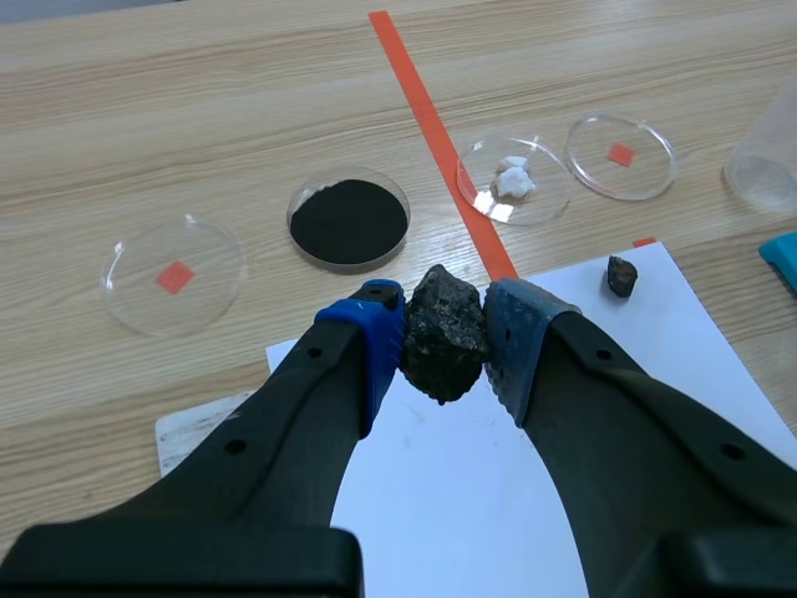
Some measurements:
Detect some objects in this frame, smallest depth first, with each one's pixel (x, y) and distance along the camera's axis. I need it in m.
1. white paper sheet: [455, 500], 0.268 m
2. petri dish: [176, 277], 0.323 m
3. petri dish: [343, 219], 0.346 m
4. white chunk: [514, 182], 0.363 m
5. clear plastic cup: [761, 170], 0.371 m
6. white chunk: [507, 162], 0.374 m
7. petri dish: [477, 167], 0.382 m
8. petri dish: [619, 157], 0.397 m

